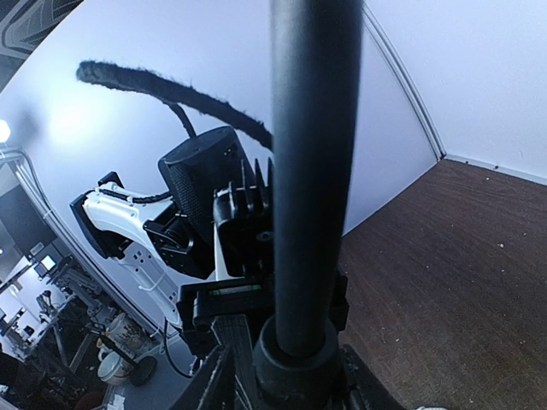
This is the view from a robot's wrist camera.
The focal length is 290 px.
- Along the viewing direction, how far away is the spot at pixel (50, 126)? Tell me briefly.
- The estimated depth of the spot at pixel (50, 126) from the camera is 22.9 in.
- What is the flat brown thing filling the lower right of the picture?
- A dark brown wood-like surface
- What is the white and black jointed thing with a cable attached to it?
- A robot arm
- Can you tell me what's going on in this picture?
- A tilted close-up view shows a thick black tube in front of a white and black robot arm, with a dark brown surface, pale walls and a cluttered workspace in the background.
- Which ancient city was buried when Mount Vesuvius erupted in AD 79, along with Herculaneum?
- Pompeii
